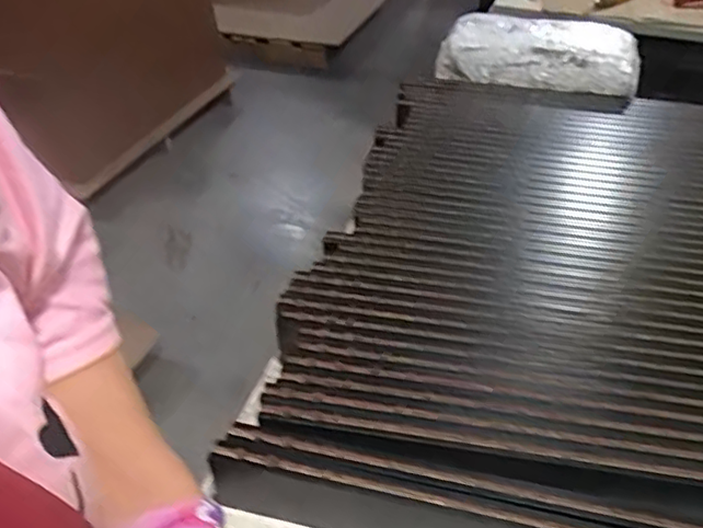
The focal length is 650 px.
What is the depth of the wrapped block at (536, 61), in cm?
83.8
